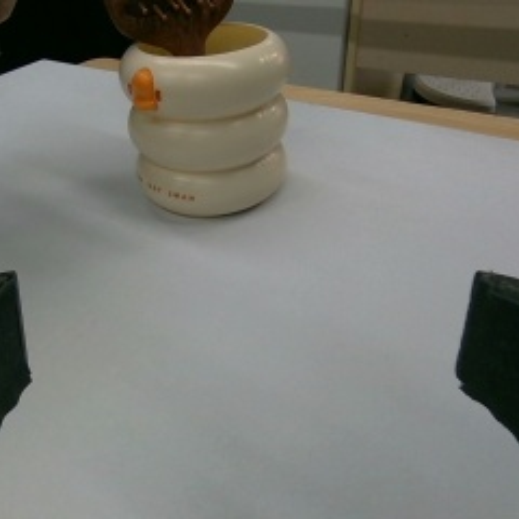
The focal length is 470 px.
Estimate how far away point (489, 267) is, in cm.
24.8
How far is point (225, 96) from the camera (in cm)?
25.6
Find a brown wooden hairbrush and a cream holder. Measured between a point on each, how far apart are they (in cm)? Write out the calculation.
Brown wooden hairbrush: pixel (171, 24), depth ~ 27.1 cm
Cream holder: pixel (210, 107), depth ~ 25.8 cm
Gap in the image plane ~ 5.7 cm
Depth gap = 27.1 - 25.8 = 1.3 cm
Straight-line distance = sqrt(gap in the image plane**2 + depth gap**2) = sqrt(5.7**2 + 1.3**2) = 5.8 cm
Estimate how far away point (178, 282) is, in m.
0.259
